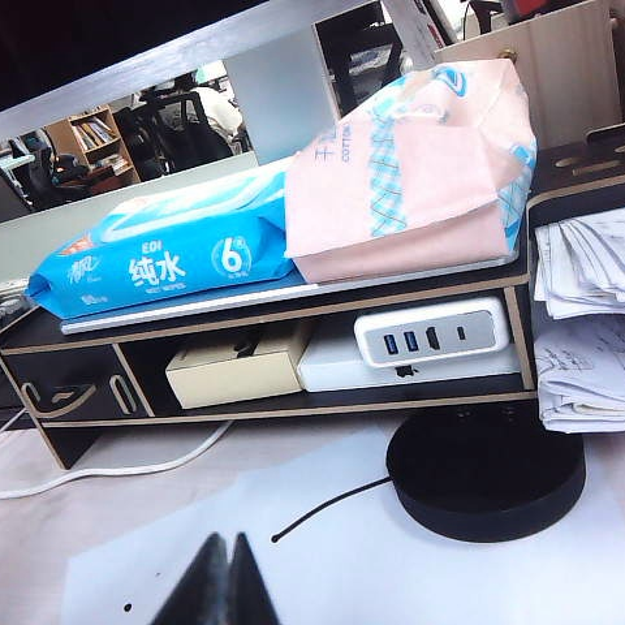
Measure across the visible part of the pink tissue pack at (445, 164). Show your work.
Actual size ≈ 13.9 cm
Endpoints: (286, 190), (535, 150)
Apparent size = √((535 − 286)² + (190 − 150)²) = 252 px
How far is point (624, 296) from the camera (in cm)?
23.5
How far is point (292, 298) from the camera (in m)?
0.334
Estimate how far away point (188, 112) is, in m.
4.026
